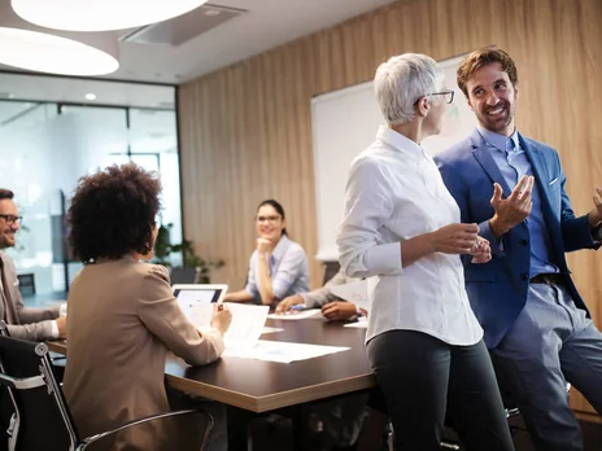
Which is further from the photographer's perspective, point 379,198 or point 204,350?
point 204,350

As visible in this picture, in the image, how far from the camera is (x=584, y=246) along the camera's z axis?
2520 millimetres

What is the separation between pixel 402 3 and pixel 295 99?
1611mm

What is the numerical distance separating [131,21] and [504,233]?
6.22 feet

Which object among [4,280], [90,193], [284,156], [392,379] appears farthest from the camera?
[284,156]

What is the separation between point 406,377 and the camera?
1955 mm

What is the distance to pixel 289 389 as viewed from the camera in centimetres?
201

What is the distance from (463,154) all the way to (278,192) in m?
4.85

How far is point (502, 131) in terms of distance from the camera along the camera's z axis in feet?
8.32

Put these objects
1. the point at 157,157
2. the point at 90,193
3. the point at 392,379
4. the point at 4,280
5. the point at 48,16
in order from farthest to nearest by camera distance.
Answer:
the point at 157,157 > the point at 4,280 > the point at 48,16 > the point at 90,193 > the point at 392,379

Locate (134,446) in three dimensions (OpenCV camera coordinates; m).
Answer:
(-0.51, 0.67, 2.17)

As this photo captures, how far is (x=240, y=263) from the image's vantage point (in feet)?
25.9

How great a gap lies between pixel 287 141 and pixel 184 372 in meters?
4.92

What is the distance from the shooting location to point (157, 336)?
2.27 m

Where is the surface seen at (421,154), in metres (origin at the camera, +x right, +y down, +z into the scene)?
(0.37, -0.22, 2.19)

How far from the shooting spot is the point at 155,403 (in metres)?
2.25

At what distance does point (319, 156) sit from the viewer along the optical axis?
667cm

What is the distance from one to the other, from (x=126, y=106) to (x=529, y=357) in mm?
7015

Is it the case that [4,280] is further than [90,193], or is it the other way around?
[4,280]

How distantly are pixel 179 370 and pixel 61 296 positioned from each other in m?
5.67

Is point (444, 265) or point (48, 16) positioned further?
point (48, 16)

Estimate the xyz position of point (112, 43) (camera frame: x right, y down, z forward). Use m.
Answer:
(-1.07, -1.04, 4.07)

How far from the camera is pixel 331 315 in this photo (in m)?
3.48
